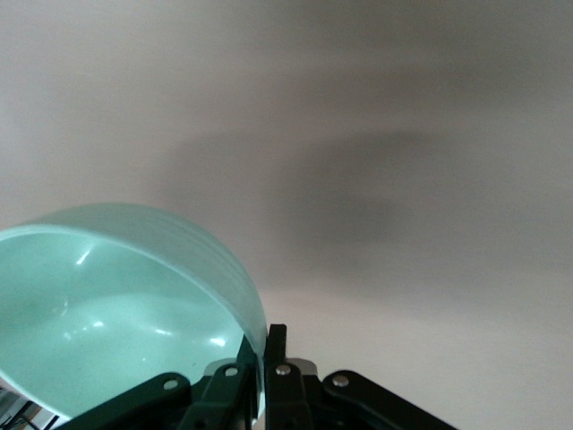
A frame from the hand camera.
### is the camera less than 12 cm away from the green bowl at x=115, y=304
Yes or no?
No

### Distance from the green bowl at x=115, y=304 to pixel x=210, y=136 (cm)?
10.9 cm

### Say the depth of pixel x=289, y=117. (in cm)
18.8 cm

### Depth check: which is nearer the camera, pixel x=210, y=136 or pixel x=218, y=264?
Pixel x=218, y=264

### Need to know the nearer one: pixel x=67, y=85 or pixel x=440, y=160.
Pixel x=440, y=160

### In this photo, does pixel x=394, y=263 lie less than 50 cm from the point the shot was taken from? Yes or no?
Yes

